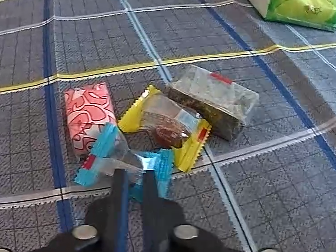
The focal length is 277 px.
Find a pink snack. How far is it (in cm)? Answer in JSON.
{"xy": [89, 112], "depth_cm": 18.4}
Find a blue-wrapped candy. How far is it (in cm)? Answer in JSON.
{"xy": [124, 159], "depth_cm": 16.2}
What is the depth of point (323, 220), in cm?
15.0
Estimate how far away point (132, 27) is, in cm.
30.1
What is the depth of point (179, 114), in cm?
18.7
